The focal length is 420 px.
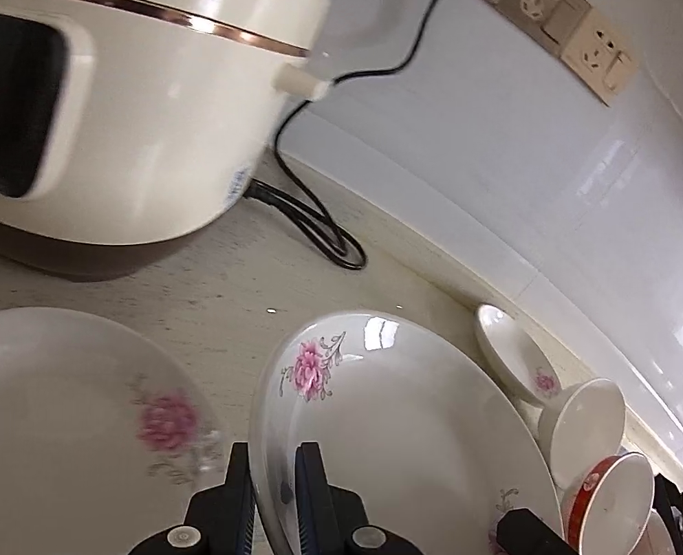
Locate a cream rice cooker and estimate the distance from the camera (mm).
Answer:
(114, 96), 131 mm

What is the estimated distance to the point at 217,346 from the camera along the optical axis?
22.5 centimetres

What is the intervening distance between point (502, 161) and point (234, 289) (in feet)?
1.064

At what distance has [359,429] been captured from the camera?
0.159 metres

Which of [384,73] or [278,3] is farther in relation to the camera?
[384,73]

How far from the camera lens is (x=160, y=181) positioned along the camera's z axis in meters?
0.170

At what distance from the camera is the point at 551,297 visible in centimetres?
50.4

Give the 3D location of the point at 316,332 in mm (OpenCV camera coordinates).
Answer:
(-9, 20, 155)

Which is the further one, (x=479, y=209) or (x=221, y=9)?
(x=479, y=209)

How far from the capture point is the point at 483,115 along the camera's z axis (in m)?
0.412

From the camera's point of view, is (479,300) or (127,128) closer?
(127,128)

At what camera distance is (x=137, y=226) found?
7.14 inches

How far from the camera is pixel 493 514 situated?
0.531 ft

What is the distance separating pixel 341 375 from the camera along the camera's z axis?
166mm

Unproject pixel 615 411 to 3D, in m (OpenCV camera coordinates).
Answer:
(0.283, 0.119, 0.350)

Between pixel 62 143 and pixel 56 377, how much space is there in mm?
99

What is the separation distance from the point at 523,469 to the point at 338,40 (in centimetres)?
39.6

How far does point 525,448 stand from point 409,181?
32.7 centimetres
